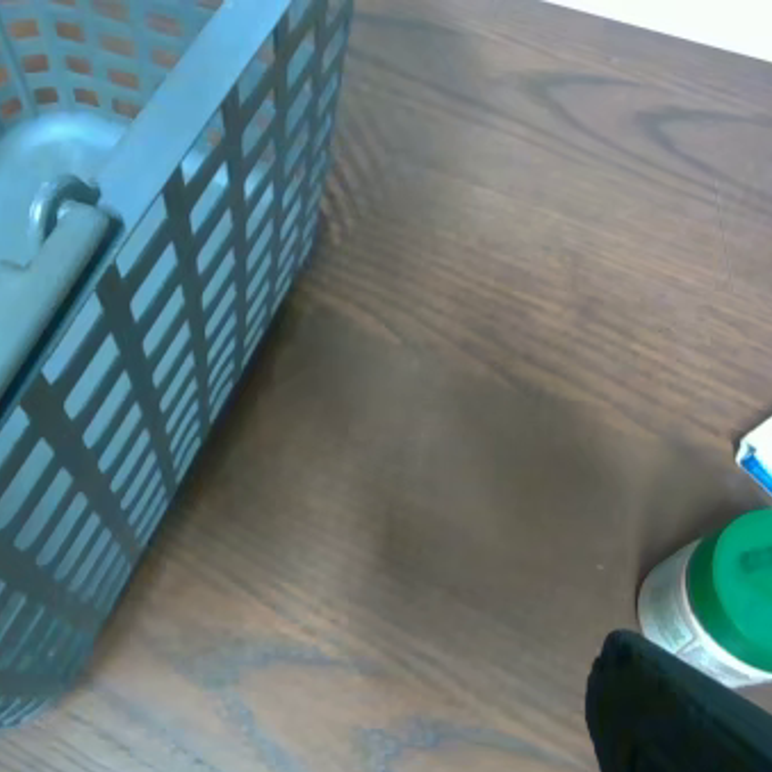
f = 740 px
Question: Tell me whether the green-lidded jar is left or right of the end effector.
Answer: right

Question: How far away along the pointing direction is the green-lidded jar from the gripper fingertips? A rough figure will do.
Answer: 6 inches

